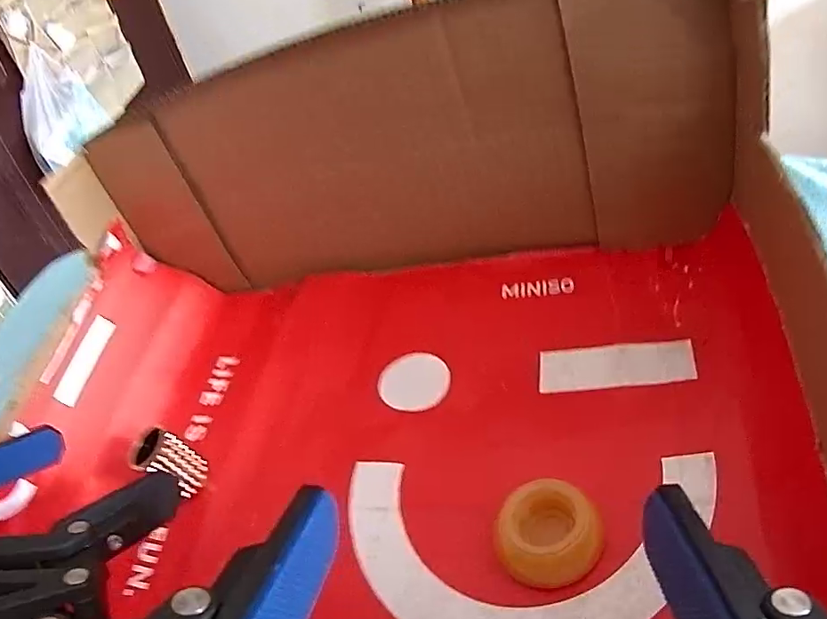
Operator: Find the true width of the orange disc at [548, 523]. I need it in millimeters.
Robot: About 34 millimeters across.
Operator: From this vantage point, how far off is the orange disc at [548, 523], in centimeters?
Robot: Roughly 17.1 centimeters from the viewpoint.
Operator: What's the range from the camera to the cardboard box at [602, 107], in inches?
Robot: About 8.3 inches.
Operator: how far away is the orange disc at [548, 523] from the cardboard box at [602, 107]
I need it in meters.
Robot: Looks like 0.167 meters.
